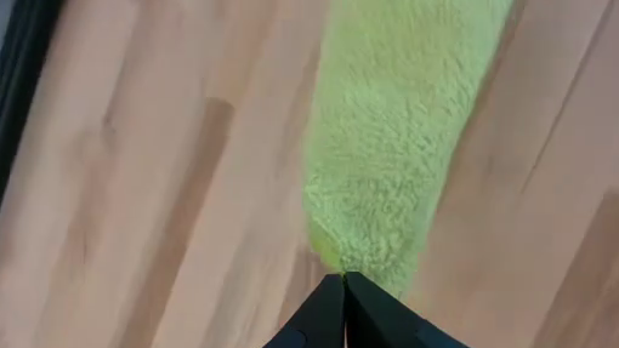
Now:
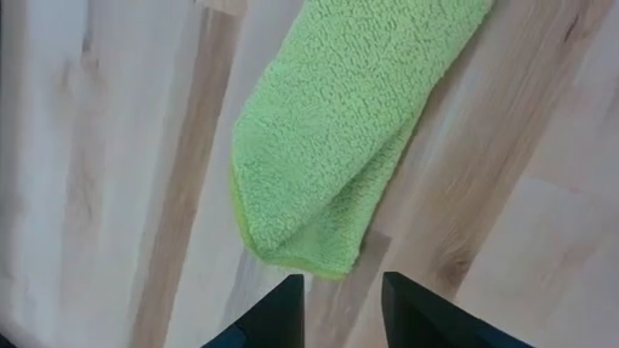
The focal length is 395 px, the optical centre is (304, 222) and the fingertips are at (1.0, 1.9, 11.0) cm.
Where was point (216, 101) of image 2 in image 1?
[211, 165]
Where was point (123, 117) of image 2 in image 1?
[130, 174]
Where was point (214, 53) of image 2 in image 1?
[213, 131]
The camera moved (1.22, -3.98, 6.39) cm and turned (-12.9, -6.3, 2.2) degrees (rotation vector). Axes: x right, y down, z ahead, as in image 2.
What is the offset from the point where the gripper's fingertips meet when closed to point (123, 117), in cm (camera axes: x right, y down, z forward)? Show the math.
In image 1: (130, 174)
Lens distortion: small
Without the rotation = (130, 174) rotated by (12.9, 6.3, -2.2) degrees = (169, 90)
Disparity in x = 169 - 123 = 46 px
Pixels from centre = 169 - 304 = -135 px
Depth = (focal length * move right - pixels from centre * move ahead) / disparity = (395 * 1.22 - (-135) * 6.39) / 46 = (481.9 - (-862.65)) / 46 = 1344.55 / 46 = 29.2 cm
Right of the camera: about -13.5 cm
Down from the camera: about -7.9 cm
From the fingertips = (right, down, depth) - fingertips = (-13.5, -7.9, 29.2) - (1.0, 1.9, 11.0) = (-14.5, -9.8, 18.2) cm
Between the fingers? no
